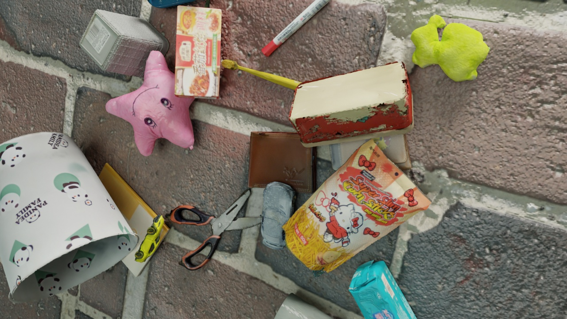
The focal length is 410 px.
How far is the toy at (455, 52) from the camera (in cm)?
55.9
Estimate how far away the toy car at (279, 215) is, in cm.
68.1
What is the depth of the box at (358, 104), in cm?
58.2
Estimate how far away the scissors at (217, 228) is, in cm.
76.3
